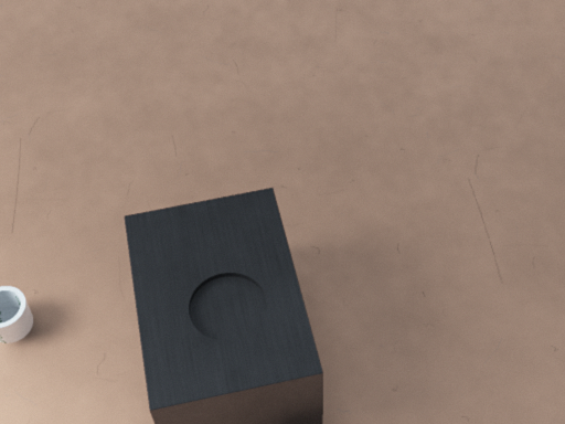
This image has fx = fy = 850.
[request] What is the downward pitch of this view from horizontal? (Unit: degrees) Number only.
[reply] 53
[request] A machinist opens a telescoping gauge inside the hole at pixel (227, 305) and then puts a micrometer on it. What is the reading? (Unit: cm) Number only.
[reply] 5.1
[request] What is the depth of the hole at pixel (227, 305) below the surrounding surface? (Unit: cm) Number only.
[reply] 0.5
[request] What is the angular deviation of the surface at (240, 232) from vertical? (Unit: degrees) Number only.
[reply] 90
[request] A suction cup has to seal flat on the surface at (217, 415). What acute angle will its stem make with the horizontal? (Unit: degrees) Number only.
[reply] 0
